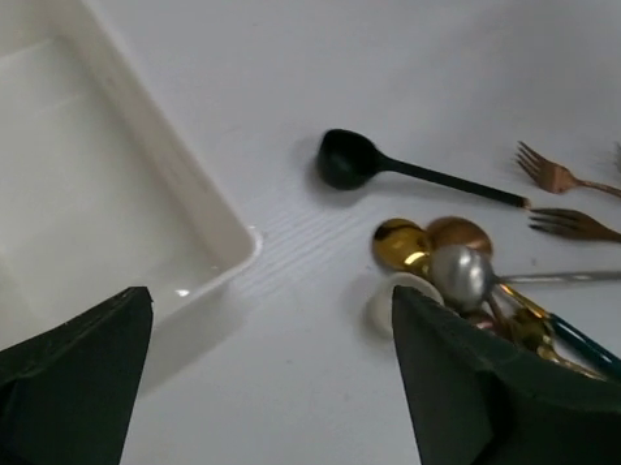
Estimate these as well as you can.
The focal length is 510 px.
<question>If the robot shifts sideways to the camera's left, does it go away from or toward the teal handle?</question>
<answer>away from</answer>
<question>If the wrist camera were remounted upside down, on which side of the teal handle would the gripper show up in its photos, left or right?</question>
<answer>right</answer>
